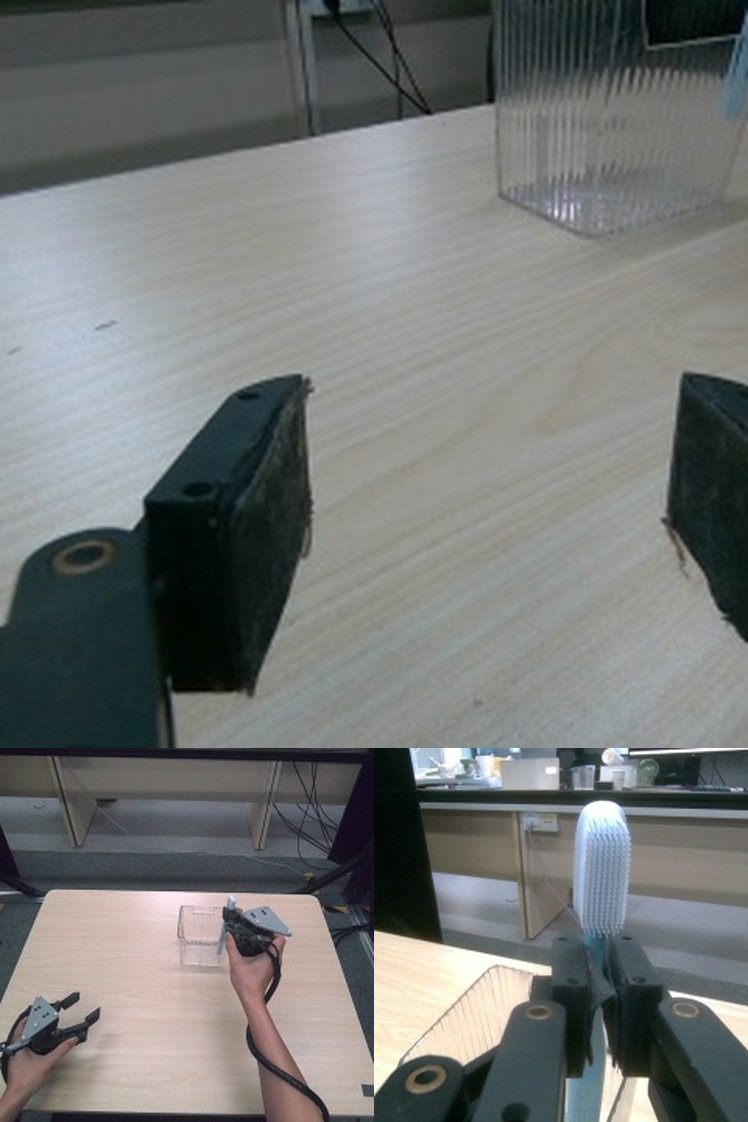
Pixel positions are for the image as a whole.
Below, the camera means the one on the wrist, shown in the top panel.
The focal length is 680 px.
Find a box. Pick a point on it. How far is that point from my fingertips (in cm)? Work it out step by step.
Where the fingertips would meet: pixel (497, 419), depth ≈ 11.4 cm
Box: pixel (615, 119), depth ≈ 28.9 cm
Ahead = object depth − fingertip depth = 28.9 − 11.4 = 17.5 cm
Right of the fingertips ≈ 6.6 cm
Down from the fingertips ≈ -11.7 cm
Straight-line distance = √(ahead² + right² + down²) = √(17.5² + 6.6² + (-11.7)²) = 22.1 cm
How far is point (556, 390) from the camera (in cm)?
22.2
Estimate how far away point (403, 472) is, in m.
0.19
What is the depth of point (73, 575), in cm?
6.4
